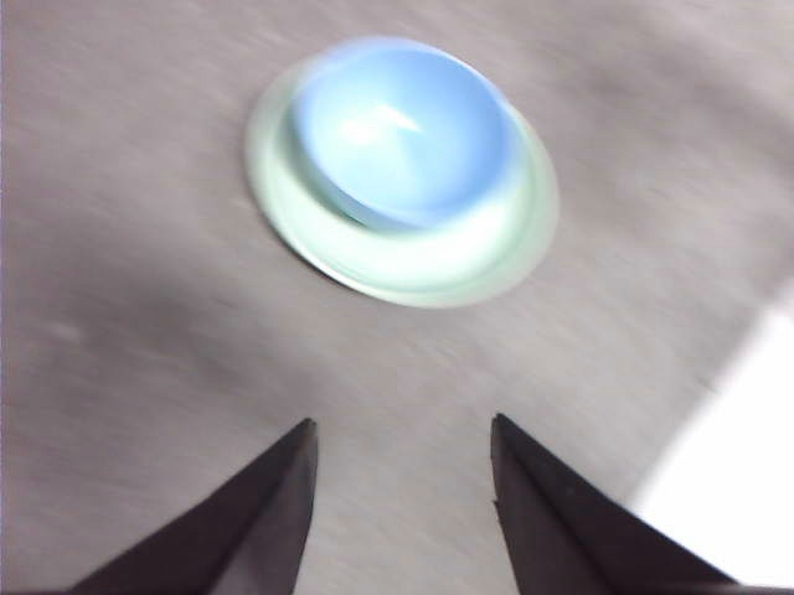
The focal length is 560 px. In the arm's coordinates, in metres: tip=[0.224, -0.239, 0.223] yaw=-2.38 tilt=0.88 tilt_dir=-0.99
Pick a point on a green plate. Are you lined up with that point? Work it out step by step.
Green plate: at (462, 263)
Going straight down, the gripper lands at: (328, 534)
Gap right in the picture ≈ 0.079 m
Gap up in the picture ≈ 0.172 m
Picture right, in the arm's axes = (cos(yaw), sin(yaw)) = (cos(-2.38), sin(-2.38)) = (-0.724, -0.690)
Picture up, in the arm's axes = (-sin(yaw), cos(yaw)) = (0.690, -0.724)
Move = gap right * picture right + gap up * picture up = 0.079 * (-0.724, -0.690) + 0.172 * (0.690, -0.724) = (0.061, -0.179) m
Target = tip + move = (0.224, -0.239) + (0.061, -0.179) = (0.285, -0.418) m
Length of the move = sqrt(0.061^2 + (-0.179)^2) = 0.189 m
Lined up (within 0.02 m)? 0.189 >= 0.02, so no
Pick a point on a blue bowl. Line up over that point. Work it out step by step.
Blue bowl: at (401, 124)
Going straight down, the gripper lands at: (328, 534)
Gap right in the picture ≈ 0.032 m
Gap up in the picture ≈ 0.273 m
Picture right, in the arm's axes = (cos(yaw), sin(yaw)) = (cos(-2.38), sin(-2.38)) = (-0.724, -0.690)
Picture up, in the arm's axes = (-sin(yaw), cos(yaw)) = (0.690, -0.724)
Move = gap right * picture right + gap up * picture up = 0.032 * (-0.724, -0.690) + 0.273 * (0.690, -0.724) = (0.165, -0.220) m
Target = tip + move = (0.224, -0.239) + (0.165, -0.220) = (0.389, -0.459) m
Length of the move = sqrt(0.165^2 + (-0.220)^2) = 0.275 m
Lined up before the move (within 0.02 m)? 0.275 >= 0.02, so no
